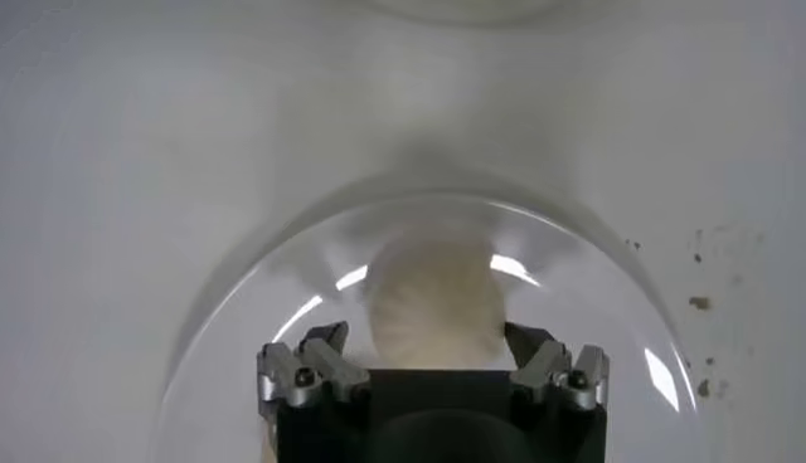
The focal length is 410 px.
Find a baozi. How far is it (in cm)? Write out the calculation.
Pixel: (432, 302)
Edges: (364, 301), (504, 301)
Apparent span = 504 - 364 = 140 px
Actual span ~ 8.4 cm
Depth = focal length * actual span / apparent span = 410 * 8.4 / 140 = 24.6 cm
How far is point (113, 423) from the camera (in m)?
0.234
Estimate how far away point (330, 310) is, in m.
0.239
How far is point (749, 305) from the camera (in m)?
0.273
